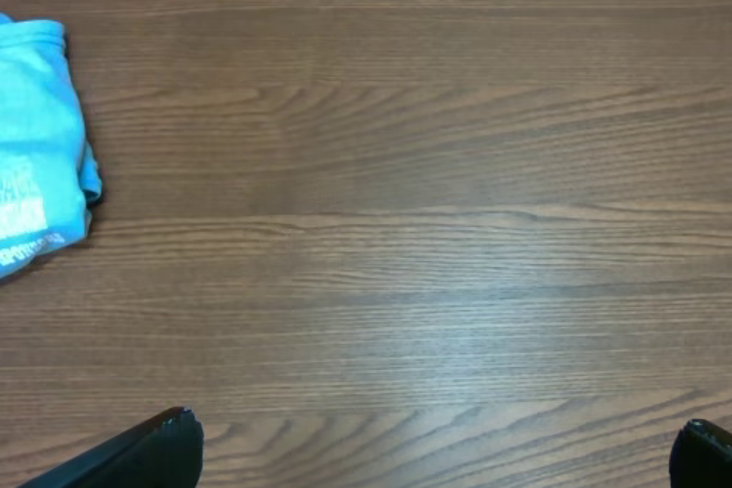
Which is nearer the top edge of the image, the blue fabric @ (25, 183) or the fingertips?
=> The blue fabric @ (25, 183) is closer to the top edge than the fingertips.
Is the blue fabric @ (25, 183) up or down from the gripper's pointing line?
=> The gripper should go down.
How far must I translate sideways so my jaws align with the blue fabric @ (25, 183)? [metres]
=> 0.293 metres left, approximately.
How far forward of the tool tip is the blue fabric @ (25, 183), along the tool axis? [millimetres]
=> That'd be 265 millimetres.
